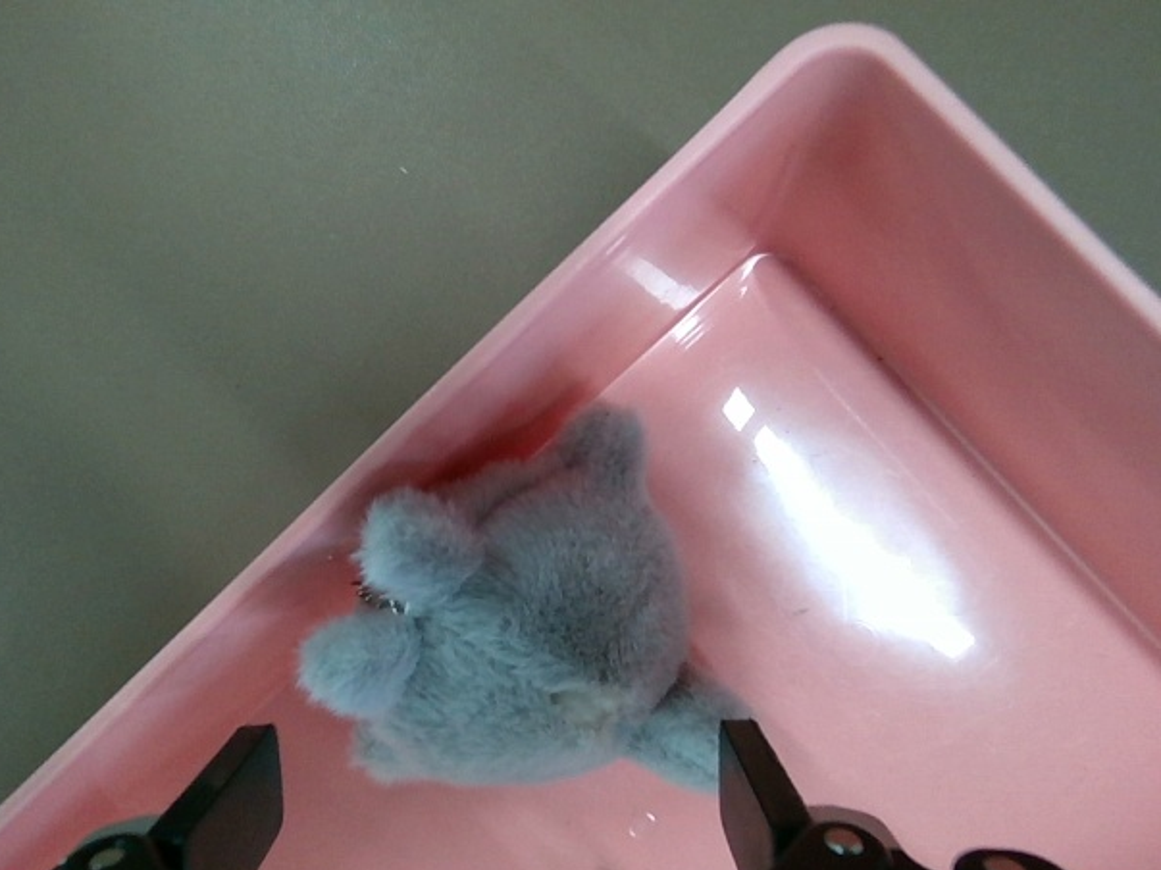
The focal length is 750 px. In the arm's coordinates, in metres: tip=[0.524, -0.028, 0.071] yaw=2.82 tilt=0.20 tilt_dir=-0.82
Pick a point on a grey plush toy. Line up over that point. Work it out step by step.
Grey plush toy: pixel (526, 626)
Going straight down, the gripper lands at: (502, 732)
Offset right in the image ≈ 0.007 m
Offset up in the image ≈ 0.024 m
Image right, in the arm's axes = (cos(yaw), sin(yaw)) = (cos(2.82), sin(2.82)) = (-0.949, 0.316)
Image up, in the arm's axes = (-sin(yaw), cos(yaw)) = (-0.316, -0.949)
Move = offset right × image right + offset up × image up = 0.007 × (-0.949, 0.316) + 0.024 × (-0.316, -0.949) = (-0.014, -0.021) m
New position = tip + move = (0.524, -0.028) + (-0.014, -0.021) = (0.510, -0.049) m
Length of the move = √((-0.014)² + (-0.021)²) = 0.025 m
Already lined up (within 0.02 m)? 0.025 ≥ 0.02, so no
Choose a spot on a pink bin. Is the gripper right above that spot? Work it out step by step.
Pink bin: pixel (892, 445)
Going straight down, the gripper lands at: (502, 732)
Offset right in the image ≈ 0.102 m
Offset up in the image ≈ 0.062 m
Image right, in the arm's axes = (cos(yaw), sin(yaw)) = (cos(2.82), sin(2.82)) = (-0.949, 0.316)
Image up, in the arm's axes = (-sin(yaw), cos(yaw)) = (-0.316, -0.949)
Move = offset right × image right + offset up × image up = 0.102 × (-0.949, 0.316) + 0.062 × (-0.316, -0.949) = (-0.116, -0.027) m
New position = tip + move = (0.524, -0.028) + (-0.116, -0.027) = (0.408, -0.055) m
Length of the move = √((-0.116)² + (-0.027)²) = 0.119 m
Lined up (within 0.02 m)? 0.119 ≥ 0.02, so no
